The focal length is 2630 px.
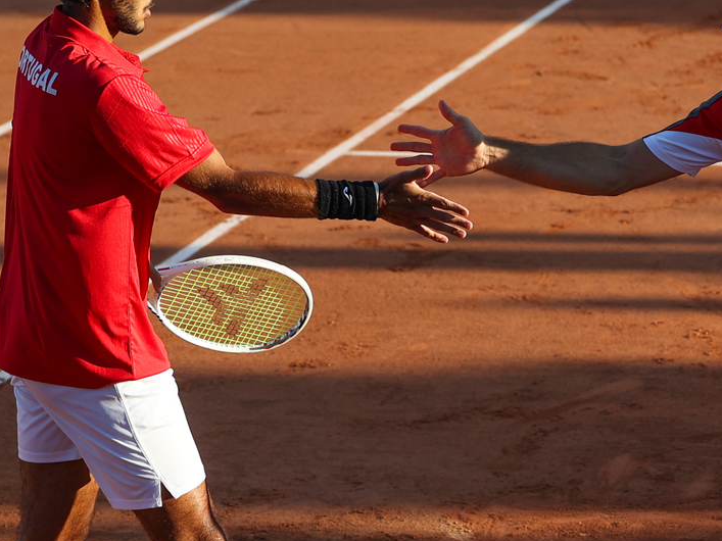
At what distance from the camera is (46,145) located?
709 cm

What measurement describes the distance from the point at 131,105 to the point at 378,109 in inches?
578

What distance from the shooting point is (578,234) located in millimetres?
16842

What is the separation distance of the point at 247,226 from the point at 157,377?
9.81 meters

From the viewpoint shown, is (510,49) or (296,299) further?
(510,49)

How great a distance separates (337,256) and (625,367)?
11.4 ft

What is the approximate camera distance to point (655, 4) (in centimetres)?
2733

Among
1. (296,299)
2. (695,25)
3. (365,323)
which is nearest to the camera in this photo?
(296,299)

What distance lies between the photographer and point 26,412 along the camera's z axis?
785 centimetres

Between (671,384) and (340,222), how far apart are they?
17.0 feet

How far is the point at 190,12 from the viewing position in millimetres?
27552

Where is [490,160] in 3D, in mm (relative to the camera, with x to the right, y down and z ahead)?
(434, -367, 8784)

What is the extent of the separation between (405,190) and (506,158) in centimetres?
81

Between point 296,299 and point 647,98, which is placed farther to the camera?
point 647,98

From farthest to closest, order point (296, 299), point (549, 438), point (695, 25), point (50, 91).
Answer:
1. point (695, 25)
2. point (549, 438)
3. point (296, 299)
4. point (50, 91)

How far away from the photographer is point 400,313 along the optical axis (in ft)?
48.6

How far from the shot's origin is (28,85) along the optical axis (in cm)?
728

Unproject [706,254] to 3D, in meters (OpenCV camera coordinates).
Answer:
(2.13, -0.10, 16.12)

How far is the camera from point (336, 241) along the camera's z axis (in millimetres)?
16885

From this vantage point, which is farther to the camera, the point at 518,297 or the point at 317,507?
the point at 518,297

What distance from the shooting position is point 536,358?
1360cm

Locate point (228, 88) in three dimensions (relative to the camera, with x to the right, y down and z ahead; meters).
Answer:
(-1.15, -1.58, 22.87)

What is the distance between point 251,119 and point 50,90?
46.7 ft
